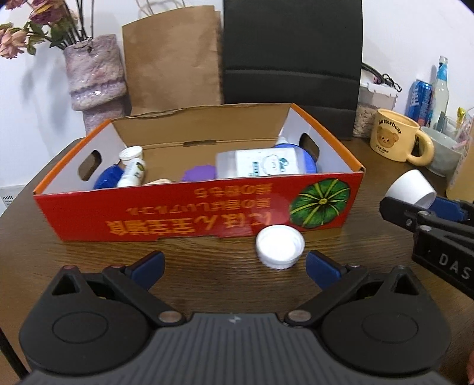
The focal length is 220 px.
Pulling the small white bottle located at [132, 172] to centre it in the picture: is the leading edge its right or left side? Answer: right
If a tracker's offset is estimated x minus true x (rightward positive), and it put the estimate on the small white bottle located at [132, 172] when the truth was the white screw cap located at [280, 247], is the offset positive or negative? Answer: negative
